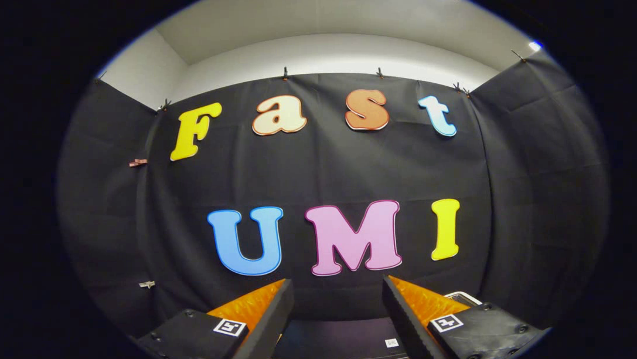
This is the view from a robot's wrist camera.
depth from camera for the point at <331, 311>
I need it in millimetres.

about 578 millimetres

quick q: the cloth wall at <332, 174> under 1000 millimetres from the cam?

yes

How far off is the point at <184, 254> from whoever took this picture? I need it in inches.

about 25.7 inches

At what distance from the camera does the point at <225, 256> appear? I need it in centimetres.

about 65.1 centimetres

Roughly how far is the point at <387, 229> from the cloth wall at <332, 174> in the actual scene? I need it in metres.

about 0.317 metres

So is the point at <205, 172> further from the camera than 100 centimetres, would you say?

no

